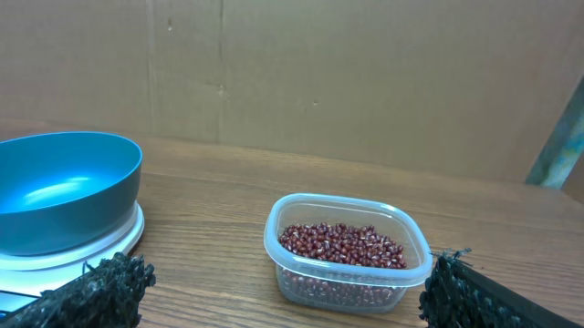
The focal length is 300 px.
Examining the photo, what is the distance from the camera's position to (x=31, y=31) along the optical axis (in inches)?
22.68

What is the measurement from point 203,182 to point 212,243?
5.84 inches

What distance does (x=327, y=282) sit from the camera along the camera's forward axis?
0.26 meters

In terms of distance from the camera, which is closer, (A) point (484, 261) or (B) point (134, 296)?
(B) point (134, 296)

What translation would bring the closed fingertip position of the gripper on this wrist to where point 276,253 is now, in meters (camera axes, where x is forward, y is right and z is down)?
(0.164, -0.011, 0.045)

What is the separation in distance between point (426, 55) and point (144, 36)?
1.731 ft

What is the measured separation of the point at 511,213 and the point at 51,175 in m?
0.69

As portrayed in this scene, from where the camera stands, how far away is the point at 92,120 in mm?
645

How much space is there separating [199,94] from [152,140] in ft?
0.46

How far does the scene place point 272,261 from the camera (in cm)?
34.4

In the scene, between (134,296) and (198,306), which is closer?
(134,296)

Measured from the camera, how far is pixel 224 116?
61.4cm

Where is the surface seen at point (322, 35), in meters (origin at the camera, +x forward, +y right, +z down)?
(0.534, 0.060, -0.229)

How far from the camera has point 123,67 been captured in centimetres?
59.0

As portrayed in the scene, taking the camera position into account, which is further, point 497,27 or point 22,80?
point 22,80

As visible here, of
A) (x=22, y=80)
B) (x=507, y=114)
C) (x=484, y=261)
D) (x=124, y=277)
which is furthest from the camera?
(x=22, y=80)

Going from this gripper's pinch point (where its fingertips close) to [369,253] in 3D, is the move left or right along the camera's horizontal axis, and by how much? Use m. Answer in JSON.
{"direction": "right", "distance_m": 0.081}

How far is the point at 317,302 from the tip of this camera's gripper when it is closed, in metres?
0.22

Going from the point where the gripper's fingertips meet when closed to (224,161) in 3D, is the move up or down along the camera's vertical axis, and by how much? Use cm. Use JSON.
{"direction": "up", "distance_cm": 3.6}

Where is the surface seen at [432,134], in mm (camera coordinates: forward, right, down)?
(592, 288, -57)

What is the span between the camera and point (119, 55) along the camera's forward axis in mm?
580

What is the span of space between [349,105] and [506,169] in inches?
14.09

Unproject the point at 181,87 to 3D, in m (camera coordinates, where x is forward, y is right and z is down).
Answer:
(0.597, -0.219, -0.153)

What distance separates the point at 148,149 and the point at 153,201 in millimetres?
188

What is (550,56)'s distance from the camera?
1.686 feet

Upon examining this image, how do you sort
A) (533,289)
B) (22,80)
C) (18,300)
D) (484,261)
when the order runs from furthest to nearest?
(22,80) > (484,261) > (533,289) > (18,300)

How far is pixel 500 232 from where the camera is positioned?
0.45 metres
